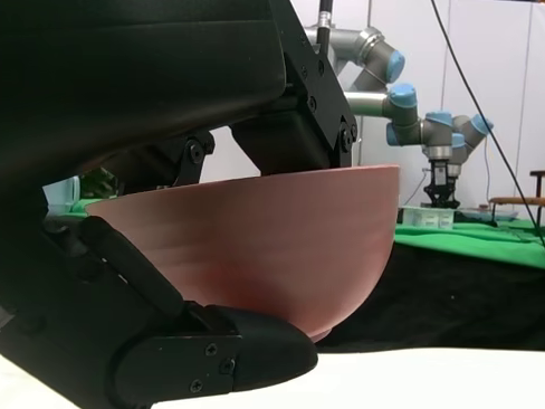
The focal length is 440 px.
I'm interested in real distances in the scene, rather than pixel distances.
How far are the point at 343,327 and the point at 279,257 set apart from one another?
752 mm

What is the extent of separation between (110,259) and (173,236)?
1.01 inches

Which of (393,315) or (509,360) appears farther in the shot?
(393,315)

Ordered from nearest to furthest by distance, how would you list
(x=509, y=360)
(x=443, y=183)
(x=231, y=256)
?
(x=231, y=256), (x=509, y=360), (x=443, y=183)

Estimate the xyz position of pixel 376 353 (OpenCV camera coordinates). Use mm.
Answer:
(116, 166, 484)

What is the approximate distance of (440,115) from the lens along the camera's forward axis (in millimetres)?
1302

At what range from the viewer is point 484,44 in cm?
213.3

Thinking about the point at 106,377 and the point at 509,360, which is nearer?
the point at 106,377

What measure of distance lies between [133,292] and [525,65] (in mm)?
2497

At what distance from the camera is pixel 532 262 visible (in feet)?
2.691

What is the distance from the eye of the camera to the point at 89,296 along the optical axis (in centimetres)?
8.5

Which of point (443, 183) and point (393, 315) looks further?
point (443, 183)

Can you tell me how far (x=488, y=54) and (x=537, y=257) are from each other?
1654 mm

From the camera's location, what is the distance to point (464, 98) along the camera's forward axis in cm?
214.9

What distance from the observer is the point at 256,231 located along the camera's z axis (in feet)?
0.357

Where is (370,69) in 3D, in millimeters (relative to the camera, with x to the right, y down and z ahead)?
(400, -550, 1800)

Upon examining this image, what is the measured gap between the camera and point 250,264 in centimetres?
11.2

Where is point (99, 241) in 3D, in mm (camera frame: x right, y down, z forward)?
(-32, 7, 84)

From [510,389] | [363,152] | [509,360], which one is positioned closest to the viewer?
[510,389]

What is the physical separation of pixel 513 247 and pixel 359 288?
82.3 centimetres

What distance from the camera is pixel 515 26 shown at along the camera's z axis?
212.0cm

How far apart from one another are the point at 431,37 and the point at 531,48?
0.490 metres

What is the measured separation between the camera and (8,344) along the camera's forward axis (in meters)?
0.078
